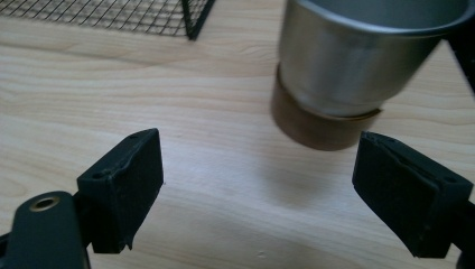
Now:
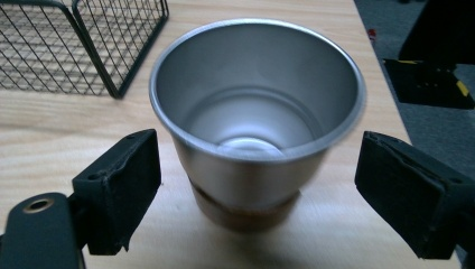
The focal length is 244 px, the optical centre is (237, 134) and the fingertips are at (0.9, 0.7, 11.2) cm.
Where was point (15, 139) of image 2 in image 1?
[105, 66]
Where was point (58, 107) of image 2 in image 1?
[138, 43]
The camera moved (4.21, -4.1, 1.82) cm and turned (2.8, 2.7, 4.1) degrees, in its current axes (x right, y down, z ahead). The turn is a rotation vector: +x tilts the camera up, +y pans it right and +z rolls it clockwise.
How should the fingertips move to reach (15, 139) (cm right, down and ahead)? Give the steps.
Match in image 1: (105, 66)
Lens distortion: small
Corrected for the turn = (105, 66) rotated by (-2.8, -2.7, -4.1) degrees = (87, 87)
Shift in x = 87 - 15 = 72 px
Pixels from centre = 87 - 237 = -150 px
Depth = (focal length · move right - pixels from centre · move ahead) / shift = (244 · 4.21 - (-150) · 1.82) / 72 = (1027.24 - (-273)) / 72 = 1300.24 / 72 = 18.1 cm
Right of the camera = (x - centre x) · depth / focal length = (15 - 237) · 18.1 / 244 = -16.5 cm
Down from the camera = (y - centre y) · depth / focal length = (139 - 134) · 18.1 / 244 = 0.4 cm
From the fingertips = (right, down, depth) - fingertips = (-16.5, 0.4, 18.1) - (0.9, 0.7, 11.2) = (-17.4, -0.3, 6.9) cm
Would the fingertips close on that exact spot? no
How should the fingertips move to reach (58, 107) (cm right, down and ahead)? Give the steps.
Match in image 1: (138, 43)
Lens distortion: small
Corrected for the turn = (138, 43) rotated by (-2.8, -2.7, -4.1) degrees = (120, 62)
Shift in x = 120 - 58 = 62 px
Pixels from centre = 120 - 237 = -117 px
Depth = (focal length · move right - pixels from centre · move ahead) / shift = (244 · 4.21 - (-117) · 1.82) / 62 = (1027.24 - (-212.94)) / 62 = 1240.18 / 62 = 20.0 cm
Right of the camera ≈ -14.8 cm
Down from the camera ≈ -2.3 cm
From the fingertips = (right, down, depth) - fingertips = (-14.8, -2.3, 20.0) - (0.9, 0.7, 11.2) = (-15.7, -3.0, 8.8) cm
Would the fingertips close on that exact spot? no
